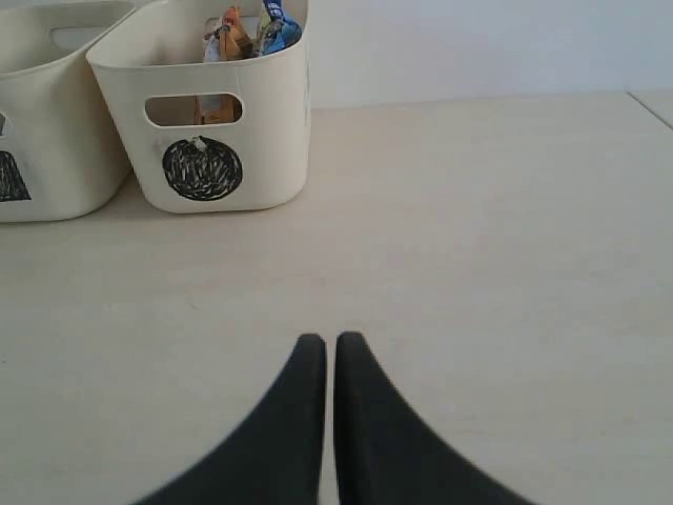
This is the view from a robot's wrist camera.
Figure out whether point (589, 472) or point (165, 102) is nearer the camera. Tell me briefly.

The closer one is point (589, 472).

what's the real distance the circle bin seen at (272, 146) to point (589, 472)
[cm] Tell me briefly.

About 31.8 centimetres.

What's the depth of the circle bin seen at (272, 146) in this frame in cm? Tell me briefly.

I'd estimate 44.0 centimetres.

How long would a straight line from point (399, 483) to point (188, 84) be in cm? Tell me briefly.

Estimated: 37.8 centimetres.

So how far away from us is point (188, 84) in this picture in cm? Tell me briefly.

I'd say 39.4 centimetres.

How far does the camera sit from point (390, 441) in cm? Tell me briefly.

Approximately 7.4 centimetres.

